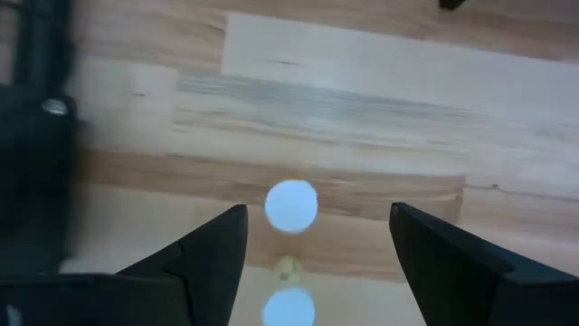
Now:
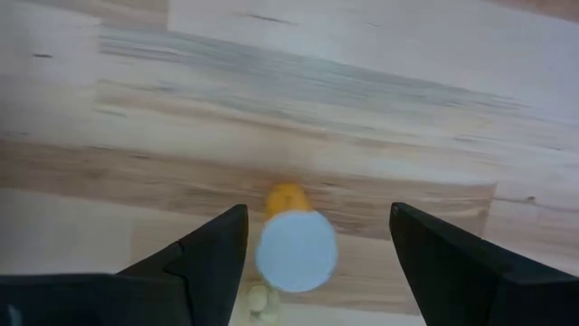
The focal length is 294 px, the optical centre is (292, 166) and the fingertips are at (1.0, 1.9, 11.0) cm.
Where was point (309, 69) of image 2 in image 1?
[321, 96]
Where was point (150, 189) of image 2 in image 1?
[208, 184]
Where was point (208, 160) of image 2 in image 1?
[250, 162]
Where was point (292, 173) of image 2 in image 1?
[311, 170]
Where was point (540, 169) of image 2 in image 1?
[499, 163]
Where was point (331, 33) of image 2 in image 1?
[335, 70]
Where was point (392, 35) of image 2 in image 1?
[378, 70]
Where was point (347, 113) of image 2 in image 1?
[349, 125]
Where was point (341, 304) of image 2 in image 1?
[349, 274]
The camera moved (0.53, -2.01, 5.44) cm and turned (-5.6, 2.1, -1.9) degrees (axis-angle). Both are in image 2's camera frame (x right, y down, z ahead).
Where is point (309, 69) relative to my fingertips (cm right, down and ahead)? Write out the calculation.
Match in image 1: (321, 96)
Lens distortion: small
With the camera's turn undone = (321, 96) rotated by (5.6, -2.1, 1.9) degrees = (314, 66)
Shift in x = 314 − 309 = 5 px, too small to triangulate
Depth by eye ≈ 14.2 cm
Right of the camera = (x − centre x) × depth ÷ focal length = (309 − 292) × 14.2 ÷ 294 = 0.8 cm
Down from the camera = (y − centre y) × depth ÷ focal length = (69 − 166) × 14.2 ÷ 294 = -4.7 cm
From the fingertips = (right, down, depth) − fingertips = (0.8, -4.7, 14.2) − (1.0, 1.9, 11.0) = (-0.2, -6.6, 3.2) cm
Would the fingertips close on that exact spot? no
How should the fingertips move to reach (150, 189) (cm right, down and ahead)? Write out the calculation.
Match in image 1: (208, 184)
Lens distortion: small
With the camera's turn undone = (208, 184) rotated by (5.6, -2.1, 1.9) degrees = (196, 152)
Shift in x = 196 − 150 = 46 px
Pixels from centre = 196 − 292 = -96 px
Depth = (focal length × move right − pixels from centre × move ahead) ÷ shift = (294 × 0.53 − (-96) × 5.44) ÷ 46 = (155.82 − (-522.24)) ÷ 46 = 678.06 ÷ 46 = 14.7 cm
Right of the camera = (x − centre x) × depth ÷ focal length = (150 − 292) × 14.7 ÷ 294 = -7.1 cm
Down from the camera = (y − centre y) × depth ÷ focal length = (189 − 166) × 14.7 ÷ 294 = 1.1 cm
From the fingertips = (right, down, depth) − fingertips = (-7.1, 1.1, 14.7) − (1.0, 1.9, 11.0) = (-8.1, -0.8, 3.7) cm
Would the fingertips close on that exact spot? no
